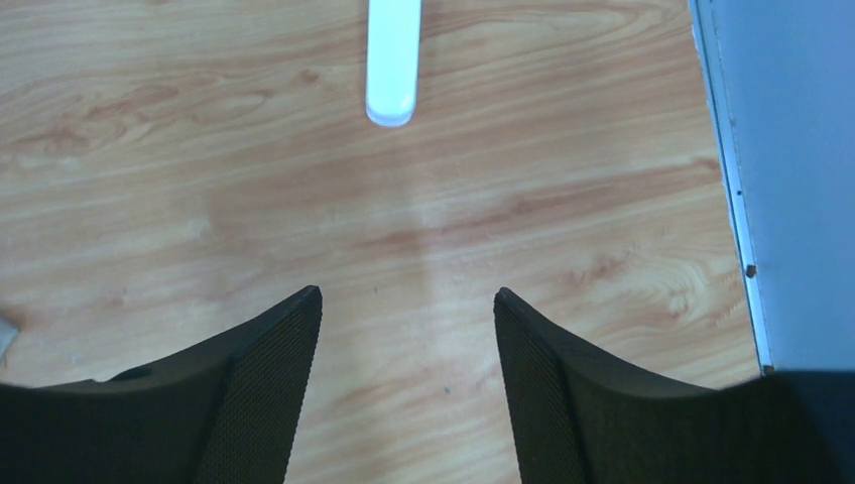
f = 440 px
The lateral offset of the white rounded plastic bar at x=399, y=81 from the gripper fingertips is 8 mm left.
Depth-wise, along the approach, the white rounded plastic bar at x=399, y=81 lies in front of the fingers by 137 mm.
